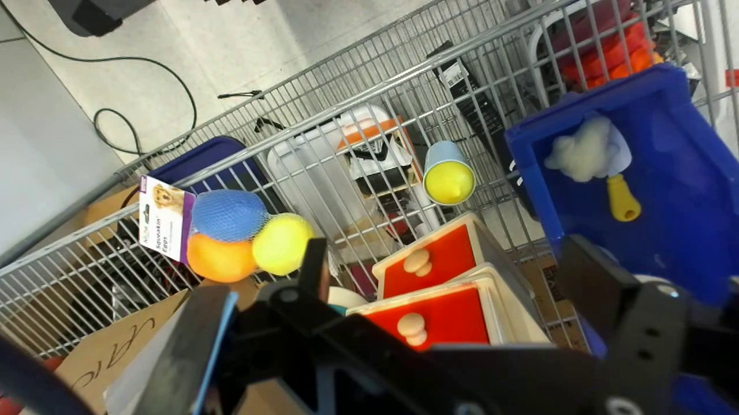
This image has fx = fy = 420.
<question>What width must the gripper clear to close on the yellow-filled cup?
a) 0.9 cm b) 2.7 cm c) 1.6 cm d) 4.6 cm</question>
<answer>d)</answer>
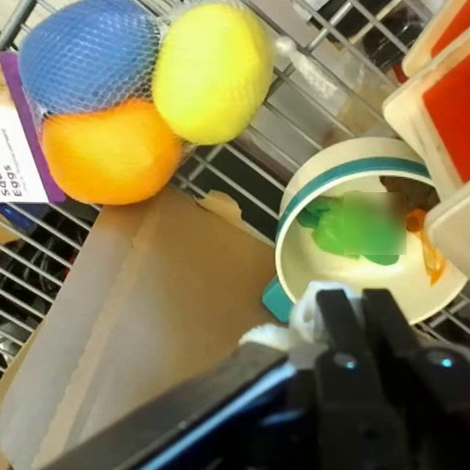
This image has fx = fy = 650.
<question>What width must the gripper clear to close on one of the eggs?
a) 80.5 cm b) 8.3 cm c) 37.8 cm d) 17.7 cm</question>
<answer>b)</answer>
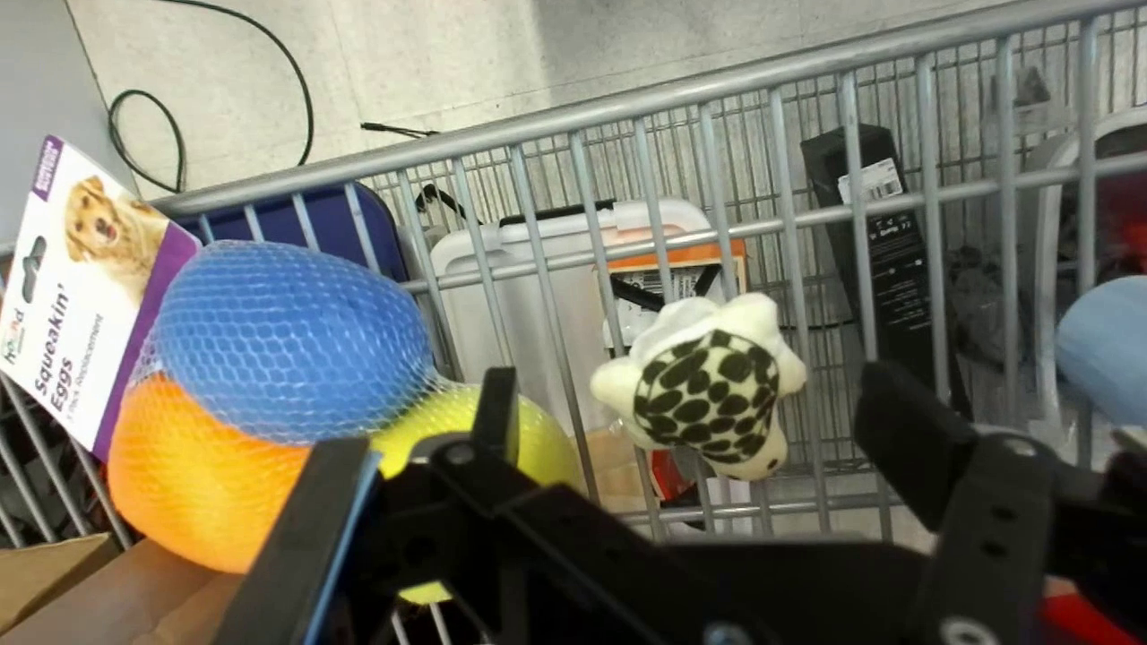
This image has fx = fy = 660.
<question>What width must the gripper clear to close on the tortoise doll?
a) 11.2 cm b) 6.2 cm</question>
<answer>b)</answer>
